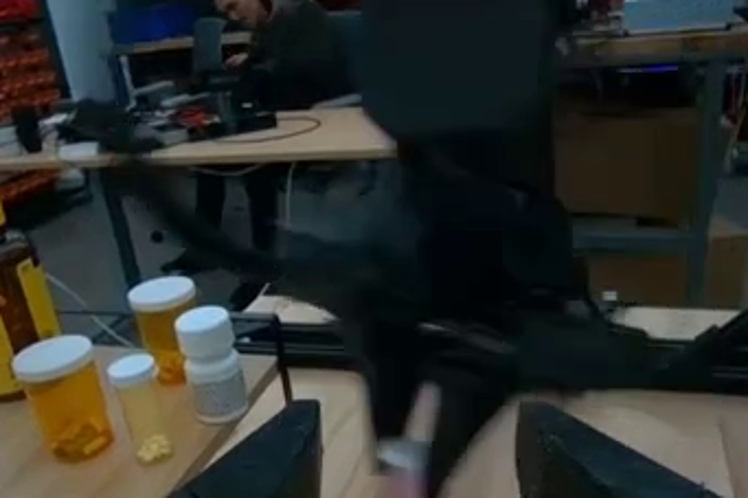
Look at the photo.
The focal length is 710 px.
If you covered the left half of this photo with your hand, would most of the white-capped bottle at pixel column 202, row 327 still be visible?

No.

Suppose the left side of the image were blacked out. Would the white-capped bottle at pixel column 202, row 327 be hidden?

Yes.

